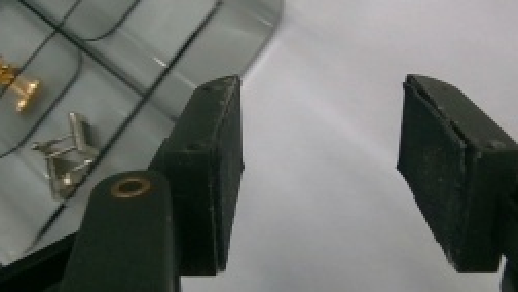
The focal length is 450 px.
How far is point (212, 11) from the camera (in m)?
0.135
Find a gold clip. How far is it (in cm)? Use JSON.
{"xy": [7, 79], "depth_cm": 19.1}
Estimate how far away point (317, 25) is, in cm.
17.6
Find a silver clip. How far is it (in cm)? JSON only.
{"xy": [66, 153], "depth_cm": 17.8}
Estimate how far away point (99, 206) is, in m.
0.064
